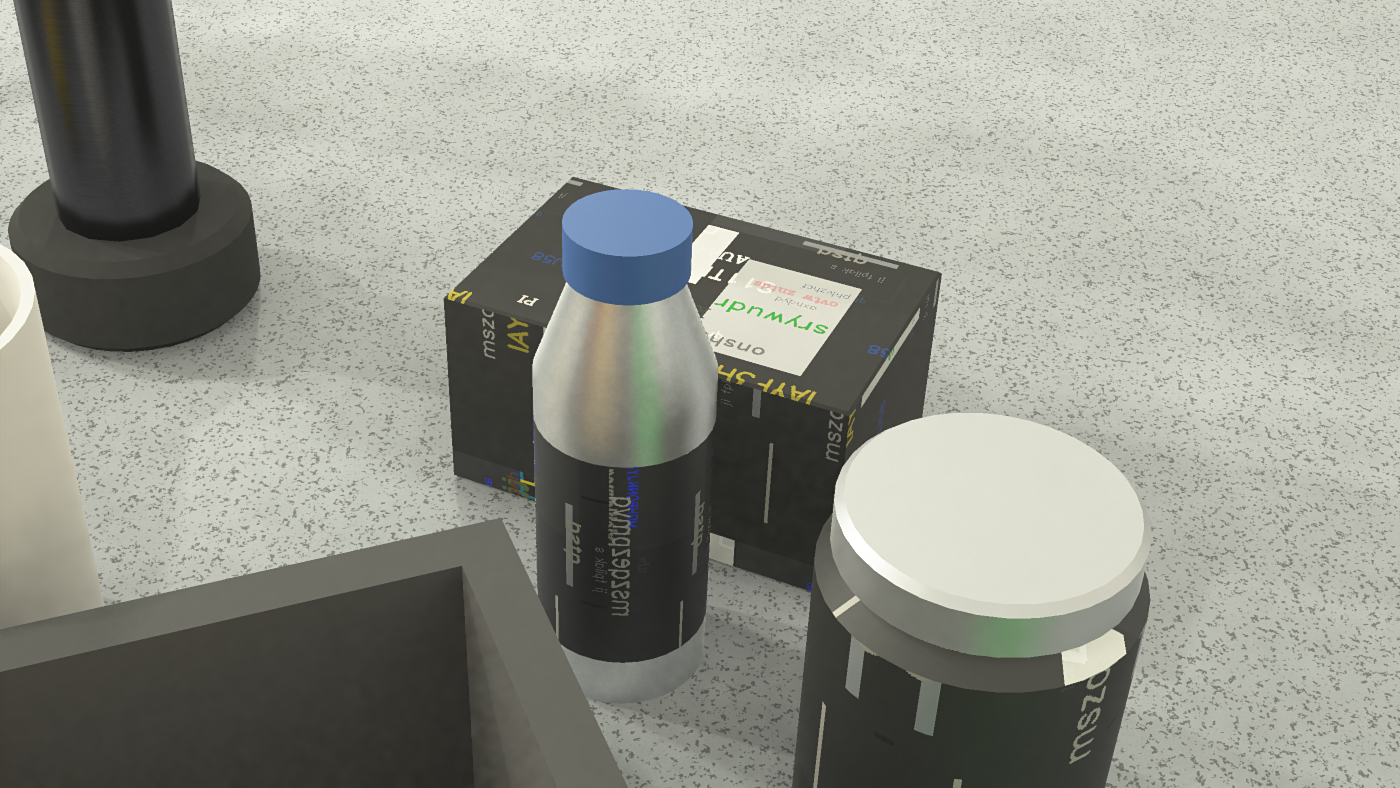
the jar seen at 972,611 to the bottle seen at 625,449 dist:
9.9 centimetres
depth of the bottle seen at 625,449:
41.6 centimetres
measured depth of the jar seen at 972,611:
35.7 centimetres
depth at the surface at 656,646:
45.7 centimetres
